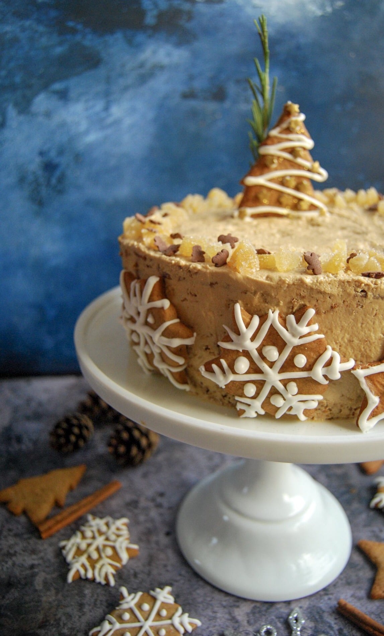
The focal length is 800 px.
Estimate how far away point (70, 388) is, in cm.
74.6
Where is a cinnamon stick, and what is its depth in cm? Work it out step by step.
Location: (76, 510)
Edges: (40, 533), (120, 482)
Size in pixels = √((120 - 40)² + (533 - 482)²) = 95 px
Real size ≈ 6.9 cm
Distance = focal length · real size / size in pixels = 800 · 6.9 / 95 = 58.1 cm
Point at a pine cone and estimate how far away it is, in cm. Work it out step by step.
Location: (132, 442)
Edges: (110, 437), (154, 449)
Size in pixels = √((154 - 110)² + (449 - 437)²) = 46 px
Real size ≈ 3.6 cm
Distance = focal length · real size / size in pixels = 800 · 3.6 / 46 = 62.6 cm
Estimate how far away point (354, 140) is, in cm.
71.9
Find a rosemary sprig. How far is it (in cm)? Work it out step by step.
Location: (261, 93)
Edges: (255, 160), (265, 16)
Size in pixels = √((265 - 255)² + (160 - 16)²) = 144 px
Real size ≈ 10.5 cm
Distance = focal length · real size / size in pixels = 800 · 10.5 / 144 = 58.3 cm
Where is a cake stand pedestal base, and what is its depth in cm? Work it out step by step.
Location: (264, 532)
Edges: (178, 515), (351, 547)
Size in pixels = √((351 - 178)² + (547 - 515)²) = 176 px
Real size ≈ 12.1 cm
Distance = focal length · real size / size in pixels = 800 · 12.1 / 176 = 55.0 cm
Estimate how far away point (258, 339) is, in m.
0.46
